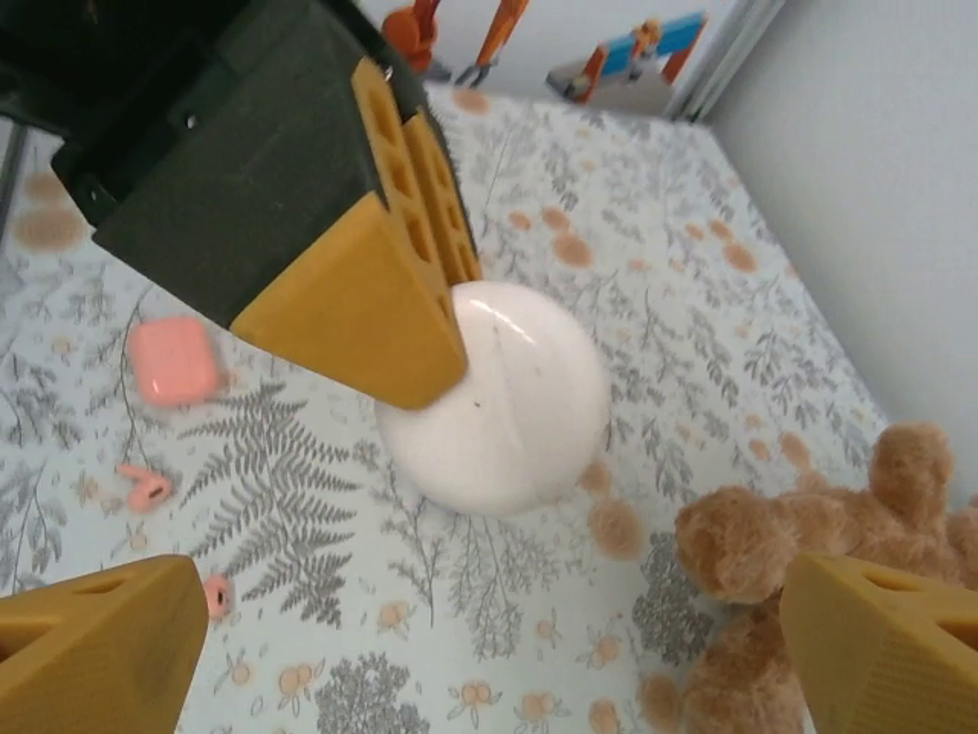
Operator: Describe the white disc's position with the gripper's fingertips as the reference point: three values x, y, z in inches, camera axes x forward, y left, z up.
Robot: (0.9, -0.1, 0.8)
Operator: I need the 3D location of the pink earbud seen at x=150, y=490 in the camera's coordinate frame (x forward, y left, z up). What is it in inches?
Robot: (12.8, 7.3, -2.7)
